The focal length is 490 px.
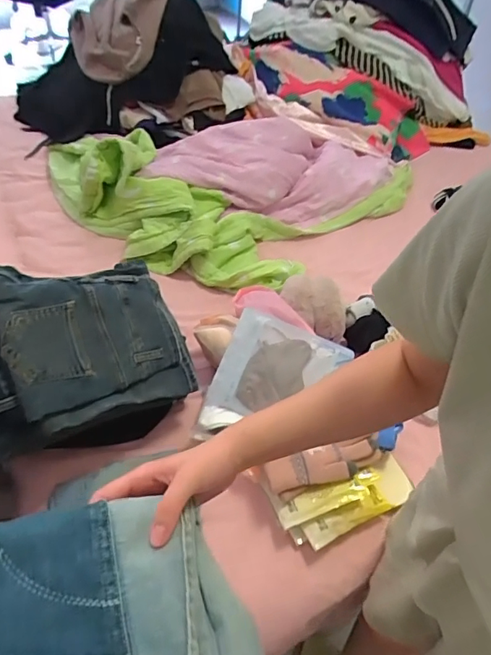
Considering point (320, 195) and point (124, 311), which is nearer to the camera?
point (124, 311)

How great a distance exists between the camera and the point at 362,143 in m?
1.44

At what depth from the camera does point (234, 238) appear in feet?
3.74

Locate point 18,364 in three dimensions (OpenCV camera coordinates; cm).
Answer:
(-29.9, 4.9, 64.5)

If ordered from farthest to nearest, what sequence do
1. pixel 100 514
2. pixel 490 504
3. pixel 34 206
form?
pixel 34 206 > pixel 100 514 > pixel 490 504

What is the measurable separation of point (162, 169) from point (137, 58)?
35.8 centimetres

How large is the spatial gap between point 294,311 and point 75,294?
1.348ft

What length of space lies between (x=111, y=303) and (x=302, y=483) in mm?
404

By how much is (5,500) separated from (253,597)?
15.07 inches

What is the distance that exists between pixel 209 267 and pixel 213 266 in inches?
0.46

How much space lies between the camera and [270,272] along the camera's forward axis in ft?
3.53

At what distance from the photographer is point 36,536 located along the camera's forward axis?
1.095 feet

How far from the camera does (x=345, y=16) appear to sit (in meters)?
1.43

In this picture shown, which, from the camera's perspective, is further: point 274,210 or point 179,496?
point 274,210

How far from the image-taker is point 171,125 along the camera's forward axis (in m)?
1.38

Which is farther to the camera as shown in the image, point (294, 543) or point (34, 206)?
point (34, 206)

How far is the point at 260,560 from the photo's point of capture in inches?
28.79

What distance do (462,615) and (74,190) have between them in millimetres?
1185

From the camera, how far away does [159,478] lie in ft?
1.30

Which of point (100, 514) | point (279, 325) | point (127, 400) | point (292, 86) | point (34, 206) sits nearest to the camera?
point (100, 514)

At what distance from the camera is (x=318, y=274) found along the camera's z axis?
1.25 meters

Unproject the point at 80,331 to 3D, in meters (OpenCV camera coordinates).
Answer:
(-0.243, 0.006, 0.721)

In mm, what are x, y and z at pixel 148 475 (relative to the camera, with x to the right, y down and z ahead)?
(-78, 119, 394)
